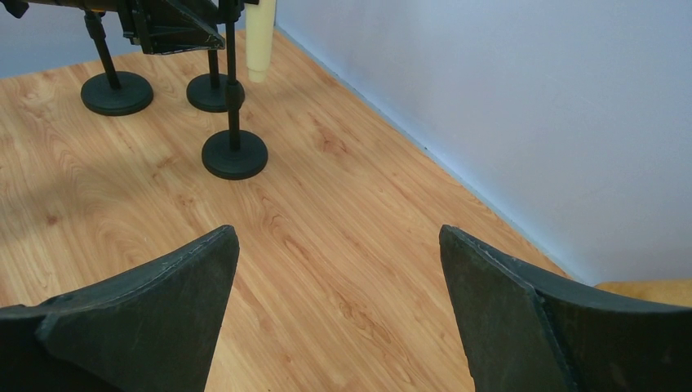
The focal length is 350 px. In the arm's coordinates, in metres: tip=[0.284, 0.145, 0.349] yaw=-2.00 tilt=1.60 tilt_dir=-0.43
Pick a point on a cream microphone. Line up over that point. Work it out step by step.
Cream microphone: pixel (255, 41)
Spot straight below the gripper: below the picture
Gap right in the picture ≈ -0.080 m
Gap up in the picture ≈ 0.327 m
Picture right, in the arm's axes = (cos(yaw), sin(yaw)) = (cos(-2.00), sin(-2.00)) = (-0.416, -0.909)
Picture up, in the arm's axes = (-sin(yaw), cos(yaw)) = (0.909, -0.416)
Move = gap right × picture right + gap up × picture up = -0.080 × (-0.416, -0.909) + 0.327 × (0.909, -0.416) = (0.331, -0.063) m
New position = tip + move = (0.284, 0.145) + (0.331, -0.063) = (0.615, 0.082) m
Length of the move = √(0.331² + (-0.063)²) = 0.337 m
Lined up before moving (within 0.02 m)? 0.337 ≥ 0.02, so no
